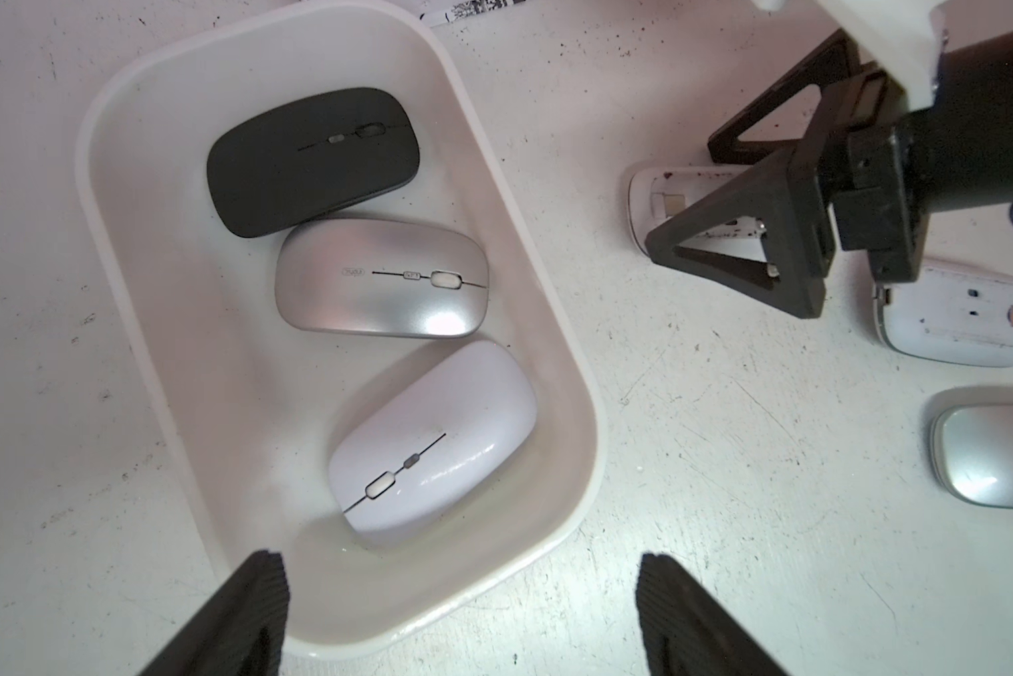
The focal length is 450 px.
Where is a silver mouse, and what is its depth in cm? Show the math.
Position in the image: (370, 276)
Opposite edges: (276, 270), (488, 284)
Size in the image = sqrt((488 - 276)^2 + (284 - 270)^2) = 212 px
Real size ≈ 11.0 cm
Distance from the camera = focal length * real size / size in the image = 450 * 11.0 / 212 = 23.3 cm
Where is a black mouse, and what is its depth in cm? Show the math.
Position in the image: (329, 150)
Opposite edges: (210, 193), (410, 122)
Size in the image = sqrt((410 - 210)^2 + (193 - 122)^2) = 212 px
Real size ≈ 11.1 cm
Distance from the camera = focal length * real size / size in the image = 450 * 11.1 / 212 = 23.6 cm
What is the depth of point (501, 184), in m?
0.207
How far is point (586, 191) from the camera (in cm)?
27.4
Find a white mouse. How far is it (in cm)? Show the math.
Position in the image: (432, 443)
Opposite edges: (344, 512), (523, 373)
Size in the image = sqrt((523 - 344)^2 + (512 - 373)^2) = 227 px
Real size ≈ 11.0 cm
Distance from the camera = focal length * real size / size in the image = 450 * 11.0 / 227 = 21.8 cm
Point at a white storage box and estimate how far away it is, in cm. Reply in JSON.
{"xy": [263, 390], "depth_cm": 23.6}
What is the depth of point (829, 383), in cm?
27.4
